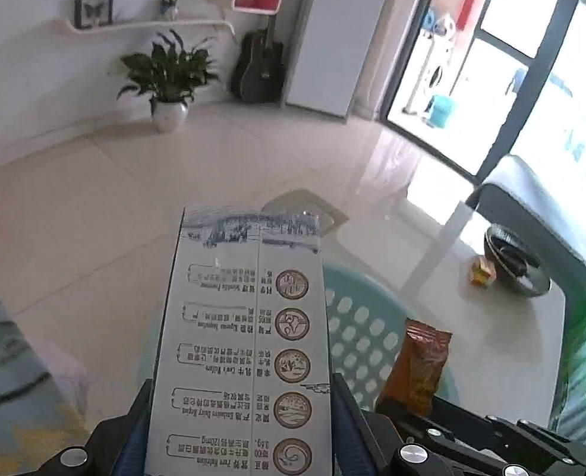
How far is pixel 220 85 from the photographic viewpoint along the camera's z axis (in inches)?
84.49

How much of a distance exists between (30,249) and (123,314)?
450 mm

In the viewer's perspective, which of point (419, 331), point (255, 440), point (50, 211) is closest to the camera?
point (255, 440)

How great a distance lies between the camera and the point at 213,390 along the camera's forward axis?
0.095 m

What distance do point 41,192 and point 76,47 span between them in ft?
2.287

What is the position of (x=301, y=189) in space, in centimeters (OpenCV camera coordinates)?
(2.9, -15.4, 116.4)

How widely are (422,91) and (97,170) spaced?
9.626ft

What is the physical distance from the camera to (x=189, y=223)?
0.450 feet

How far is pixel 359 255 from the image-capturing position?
78.8 cm

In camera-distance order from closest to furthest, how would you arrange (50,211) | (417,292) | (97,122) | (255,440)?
(255,440) < (417,292) < (50,211) < (97,122)

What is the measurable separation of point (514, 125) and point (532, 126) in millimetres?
210

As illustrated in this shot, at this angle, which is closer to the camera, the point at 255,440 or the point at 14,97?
the point at 255,440

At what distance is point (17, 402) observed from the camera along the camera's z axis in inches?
4.35

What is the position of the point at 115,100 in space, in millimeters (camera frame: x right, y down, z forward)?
(-871, -740, 1622)

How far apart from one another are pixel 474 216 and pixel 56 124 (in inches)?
70.75

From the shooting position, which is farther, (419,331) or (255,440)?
(419,331)

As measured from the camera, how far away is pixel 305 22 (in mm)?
2035

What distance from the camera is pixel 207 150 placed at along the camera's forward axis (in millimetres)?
1730

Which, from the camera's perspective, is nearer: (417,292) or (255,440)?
(255,440)

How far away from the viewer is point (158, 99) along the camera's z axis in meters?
1.637

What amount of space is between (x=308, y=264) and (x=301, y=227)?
1.8 centimetres

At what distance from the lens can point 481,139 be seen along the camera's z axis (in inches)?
121.07

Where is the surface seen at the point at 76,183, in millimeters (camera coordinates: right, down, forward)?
(-874, -256, 1313)
